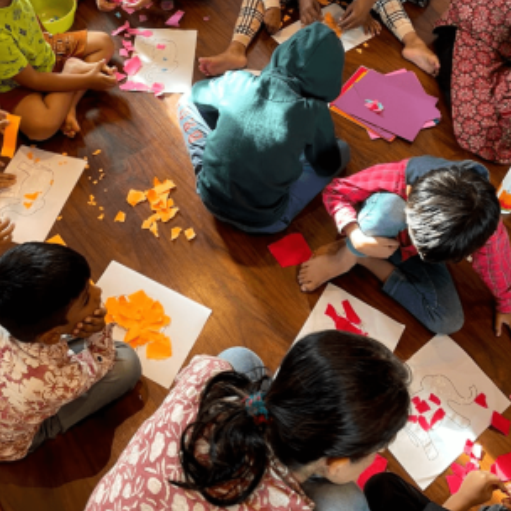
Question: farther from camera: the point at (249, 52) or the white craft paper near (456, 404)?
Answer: The point at (249, 52)

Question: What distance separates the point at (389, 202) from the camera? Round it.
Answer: 1.7 meters

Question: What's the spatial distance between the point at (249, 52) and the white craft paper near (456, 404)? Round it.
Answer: 1.1 meters

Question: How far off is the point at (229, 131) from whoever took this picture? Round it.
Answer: 1.7 meters

